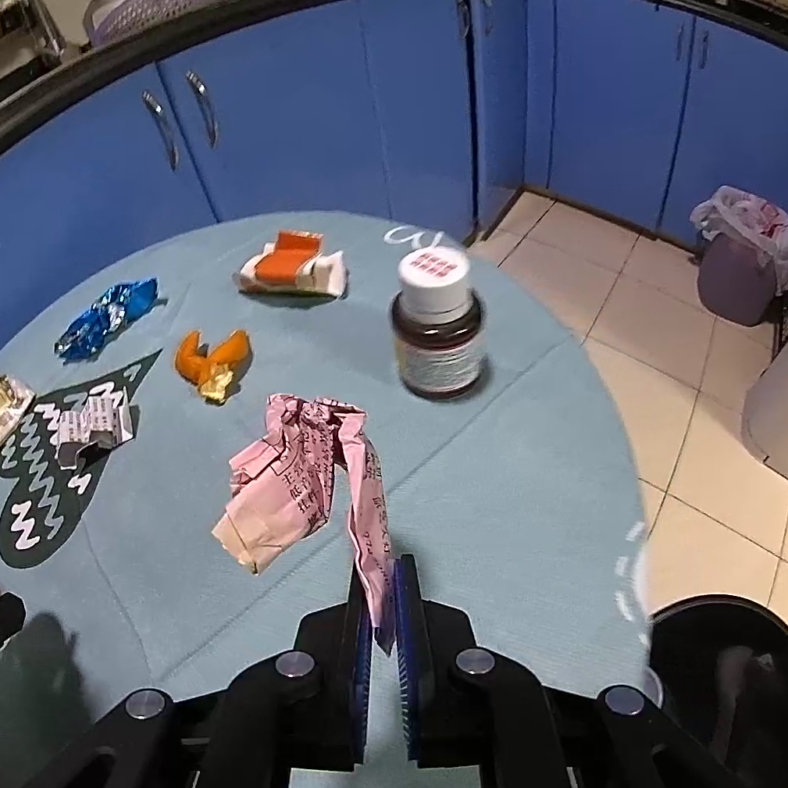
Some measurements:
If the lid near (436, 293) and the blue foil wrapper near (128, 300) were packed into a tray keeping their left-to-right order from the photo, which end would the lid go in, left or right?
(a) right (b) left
(a)
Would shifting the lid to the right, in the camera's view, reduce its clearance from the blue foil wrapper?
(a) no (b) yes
(a)
